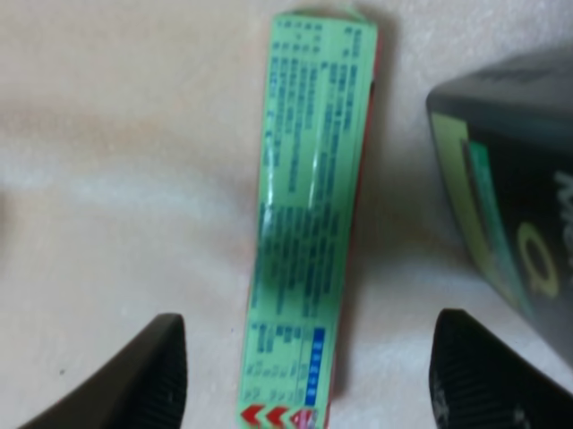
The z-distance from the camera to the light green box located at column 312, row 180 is 6 inches.
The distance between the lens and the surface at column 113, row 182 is 7 inches.
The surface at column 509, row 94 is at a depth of 4 inches.
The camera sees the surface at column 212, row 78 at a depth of 6 inches.
